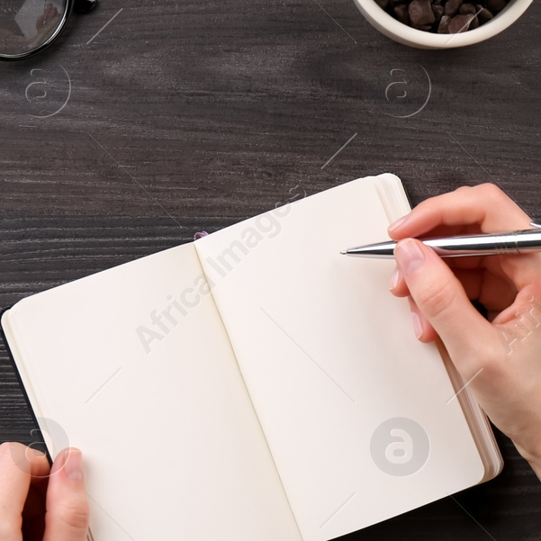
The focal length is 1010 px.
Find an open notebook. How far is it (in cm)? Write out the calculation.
Location: (247, 395)
Opposite edges: (48, 443), (437, 348)
Apparent size = sqrt((437 - 48)**2 + (443 - 348)**2) = 400 px
Real size ~ 19.0 cm
Depth = focal length * real size / apparent size = 1010 * 19.0 / 400 = 48.0 cm
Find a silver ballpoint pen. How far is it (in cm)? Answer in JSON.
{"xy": [527, 238], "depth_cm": 40.8}
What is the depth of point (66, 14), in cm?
50.1
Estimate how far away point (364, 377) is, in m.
0.480
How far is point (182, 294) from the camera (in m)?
0.483
